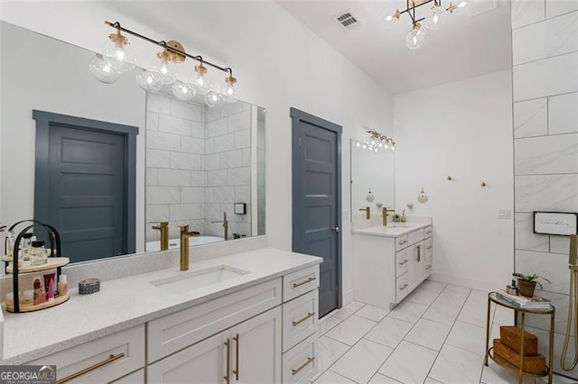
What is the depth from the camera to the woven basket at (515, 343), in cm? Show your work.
Edge pixels: (499, 330), (538, 349)
Actual span across the line of sight ≈ 30.4 cm
Apparent span = sqrt((538 - 499)^2 + (349 - 330)^2) = 43 px
Focal length ≈ 280 px
Depth = focal length * actual span / apparent span = 280 * 30.4 / 43 = 198.0 cm
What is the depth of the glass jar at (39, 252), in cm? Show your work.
Edge pixels: (38, 240), (38, 264)
Actual span across the line of sight ≈ 10.3 cm
Apparent span = 264 - 240 = 24 px
Depth = focal length * actual span / apparent span = 280 * 10.3 / 24 = 120.2 cm
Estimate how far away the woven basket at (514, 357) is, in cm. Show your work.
Edge pixels: (493, 348), (546, 368)
Actual span across the line of sight ≈ 39.0 cm
Apparent span = sqrt((546 - 493)^2 + (368 - 348)^2) = 57 px
Depth = focal length * actual span / apparent span = 280 * 39.0 / 57 = 191.6 cm
